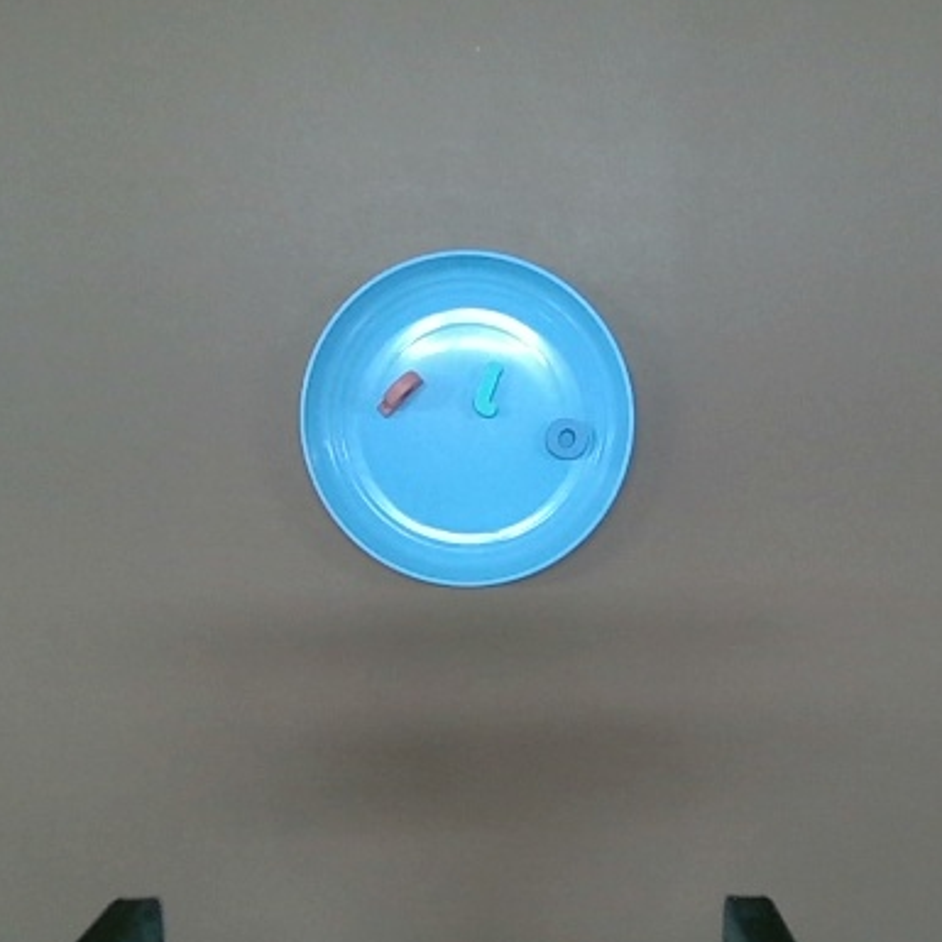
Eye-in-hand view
With the gripper opened to 40 centimeters, will the blue plate at (468,400) fit between the fingers?
A) Yes B) No

A

what depth is the blue plate at (468,400) at
A) 123.0 centimeters B) 57.9 centimeters

B

